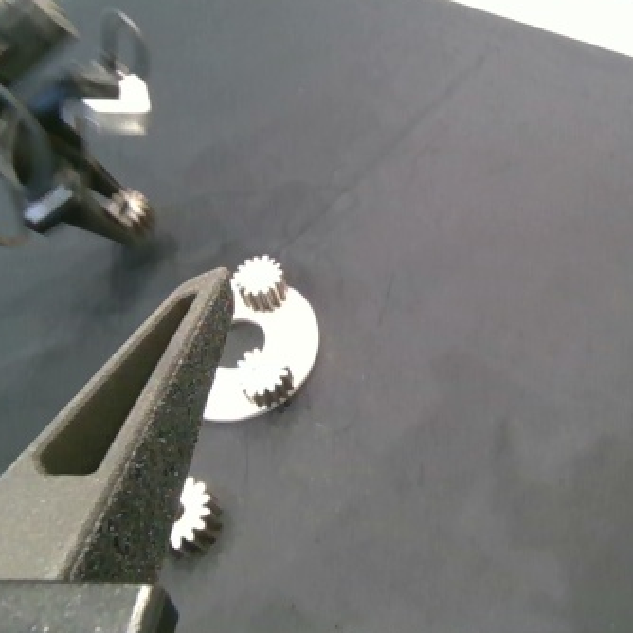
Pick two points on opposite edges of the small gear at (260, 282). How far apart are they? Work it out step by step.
True span ~ 5.0 cm
Edges: (249, 259), (274, 310)
Span in the image = sqrt((274 - 249)**2 + (310 - 259)**2) = 57 px
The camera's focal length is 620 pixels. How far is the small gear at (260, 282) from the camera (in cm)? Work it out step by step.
Depth = focal length * true span / span in the image = 620 * 5.0 / 57 = 54.4 cm
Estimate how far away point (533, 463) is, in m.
0.460
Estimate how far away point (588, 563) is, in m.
0.419
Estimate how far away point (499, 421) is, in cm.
47.9
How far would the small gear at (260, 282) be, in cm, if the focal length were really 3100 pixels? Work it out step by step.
Depth = focal length * true span / span in the image = 3100 * 5.0 / 57 = 271.9 cm
